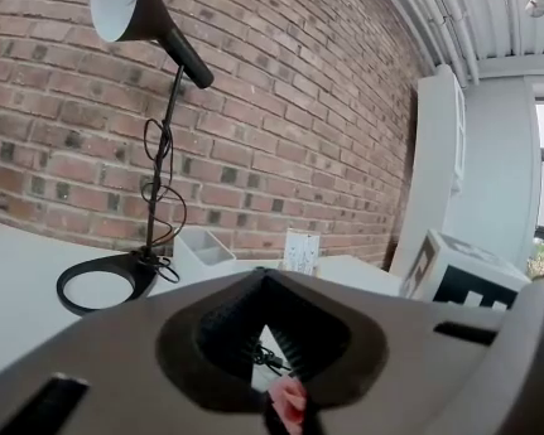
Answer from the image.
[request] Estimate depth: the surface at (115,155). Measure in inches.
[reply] Approximately 12.7 in.
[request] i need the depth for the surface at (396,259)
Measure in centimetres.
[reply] I'd estimate 108.6 cm.
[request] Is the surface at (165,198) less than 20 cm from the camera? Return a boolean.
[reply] false
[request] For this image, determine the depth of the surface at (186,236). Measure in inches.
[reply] Roughly 16.4 in from the viewpoint.
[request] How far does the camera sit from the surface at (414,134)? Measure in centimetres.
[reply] 115.3 cm or so.
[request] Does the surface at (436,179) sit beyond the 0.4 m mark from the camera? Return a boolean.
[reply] true
